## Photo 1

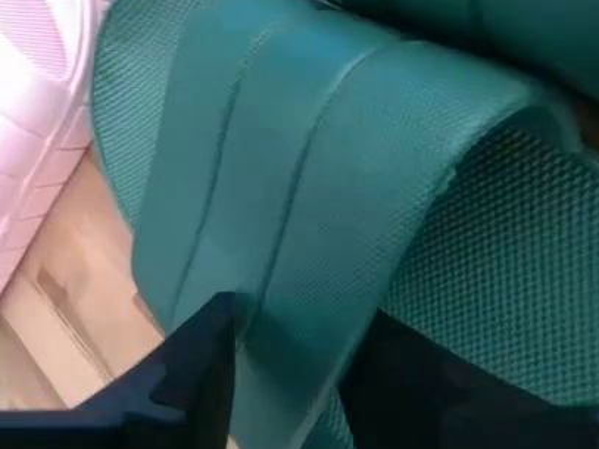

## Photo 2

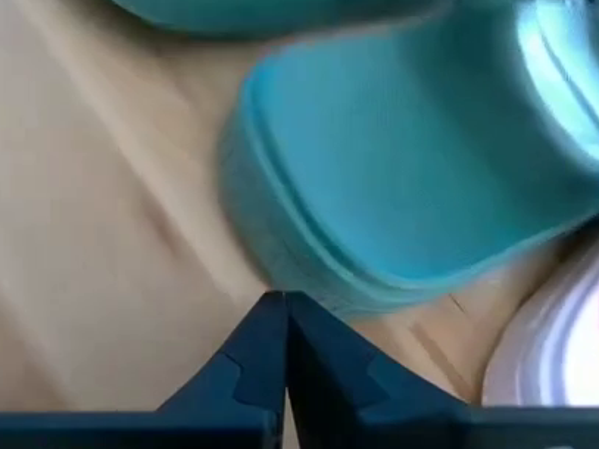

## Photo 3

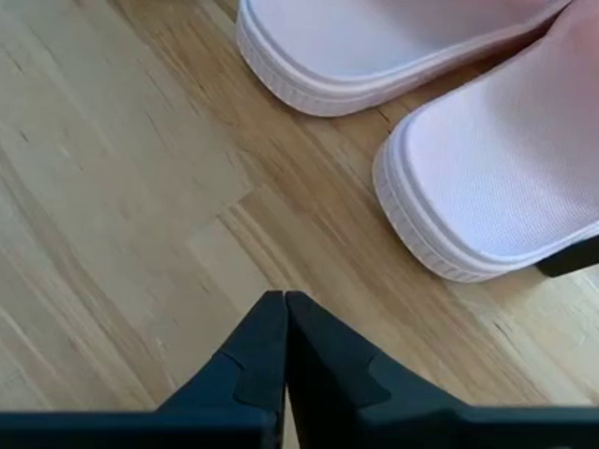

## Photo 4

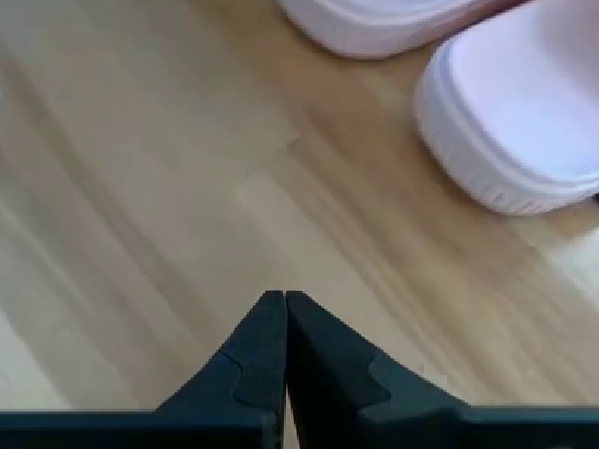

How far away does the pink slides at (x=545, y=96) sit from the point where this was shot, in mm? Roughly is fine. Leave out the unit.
195
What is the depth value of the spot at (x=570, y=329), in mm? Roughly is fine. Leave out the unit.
189
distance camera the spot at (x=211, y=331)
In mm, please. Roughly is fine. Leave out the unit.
163
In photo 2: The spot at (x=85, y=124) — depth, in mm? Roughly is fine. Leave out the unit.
120
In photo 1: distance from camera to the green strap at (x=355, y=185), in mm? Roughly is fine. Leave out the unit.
81
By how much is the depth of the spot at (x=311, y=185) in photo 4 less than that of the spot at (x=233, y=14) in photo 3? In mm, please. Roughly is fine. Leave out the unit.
43
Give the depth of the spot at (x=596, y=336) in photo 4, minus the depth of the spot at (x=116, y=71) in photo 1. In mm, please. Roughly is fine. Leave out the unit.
54
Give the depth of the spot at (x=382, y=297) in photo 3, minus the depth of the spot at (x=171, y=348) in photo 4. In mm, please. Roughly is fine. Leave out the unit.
44
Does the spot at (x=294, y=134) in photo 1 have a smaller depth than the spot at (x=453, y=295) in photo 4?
yes
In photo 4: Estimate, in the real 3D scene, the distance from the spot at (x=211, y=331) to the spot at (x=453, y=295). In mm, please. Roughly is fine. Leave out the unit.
90
